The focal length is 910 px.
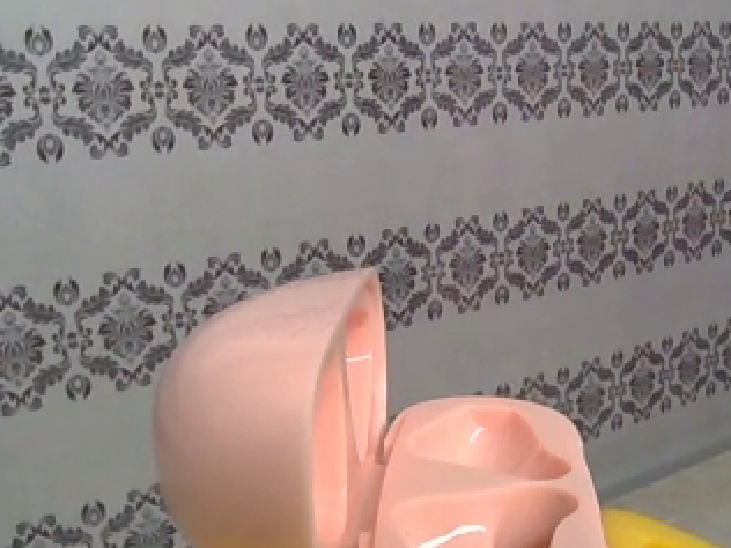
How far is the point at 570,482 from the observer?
83mm

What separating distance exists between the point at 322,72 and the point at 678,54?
32.0 centimetres

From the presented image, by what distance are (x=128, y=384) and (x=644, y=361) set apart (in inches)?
16.85

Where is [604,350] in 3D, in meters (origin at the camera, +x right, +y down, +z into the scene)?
(0.196, 0.063, 0.732)

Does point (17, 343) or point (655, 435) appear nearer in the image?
point (17, 343)

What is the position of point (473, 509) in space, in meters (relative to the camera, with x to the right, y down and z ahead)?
(0.010, 0.021, 0.081)

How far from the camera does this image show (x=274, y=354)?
0.236 ft

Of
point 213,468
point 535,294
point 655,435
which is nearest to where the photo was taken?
point 213,468

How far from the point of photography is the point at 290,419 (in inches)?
2.63

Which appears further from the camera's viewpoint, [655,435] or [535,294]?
[655,435]

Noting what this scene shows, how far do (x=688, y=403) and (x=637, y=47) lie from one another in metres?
0.324

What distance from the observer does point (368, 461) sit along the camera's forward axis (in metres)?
0.091

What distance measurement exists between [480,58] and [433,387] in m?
0.233

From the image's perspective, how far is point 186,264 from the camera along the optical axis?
548mm

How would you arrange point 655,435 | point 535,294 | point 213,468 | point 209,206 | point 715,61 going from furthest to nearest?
1. point 655,435
2. point 715,61
3. point 535,294
4. point 209,206
5. point 213,468

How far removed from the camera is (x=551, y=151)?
665 millimetres

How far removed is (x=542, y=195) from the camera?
66.9 centimetres

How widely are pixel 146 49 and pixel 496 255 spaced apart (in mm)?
282

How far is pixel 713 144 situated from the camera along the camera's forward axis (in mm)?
751

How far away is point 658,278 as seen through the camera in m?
0.747

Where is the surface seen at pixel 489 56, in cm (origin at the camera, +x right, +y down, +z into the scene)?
(8.7, -15.1, 62.3)

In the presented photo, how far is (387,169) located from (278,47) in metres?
0.108
